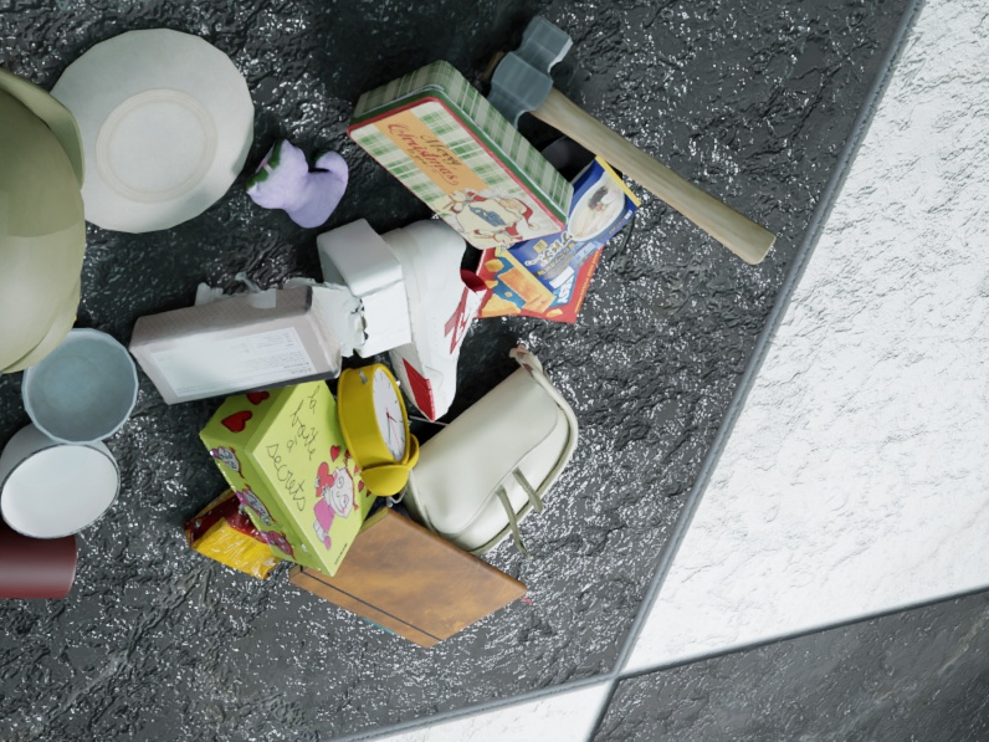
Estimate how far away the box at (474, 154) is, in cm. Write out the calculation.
Edge pixels: (381, 85), (539, 237)
Actual size ≈ 20.1 cm
Size in pixels = √((539 - 381)² + (237 - 85)²) = 219 px
Focal length ≈ 1140 px
Distance from the camera = focal length × actual size / size in pixels = 1140 × 20.1 / 219 = 104.6 cm
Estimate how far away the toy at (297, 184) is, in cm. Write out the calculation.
Edge pixels: (261, 161), (340, 200)
Actual size ≈ 8.1 cm
Size in pixels = √((340 - 261)² + (200 - 161)²) = 88 px
Distance from the camera = focal length × actual size / size in pixels = 1140 × 8.1 / 88 = 104.9 cm
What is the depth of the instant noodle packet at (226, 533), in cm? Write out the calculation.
Edge pixels: (212, 500), (264, 579)
Actual size ≈ 10.4 cm
Size in pixels = √((264 - 212)² + (579 - 500)²) = 95 px
Distance from the camera = focal length × actual size / size in pixels = 1140 × 10.4 / 95 = 124.8 cm
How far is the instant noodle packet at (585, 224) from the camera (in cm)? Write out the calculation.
Edge pixels: (622, 178), (533, 274)
Actual size ≈ 13.1 cm
Size in pixels = √((622 - 533)² + (274 - 178)²) = 131 px
Distance from the camera = focal length × actual size / size in pixels = 1140 × 13.1 / 131 = 114.0 cm
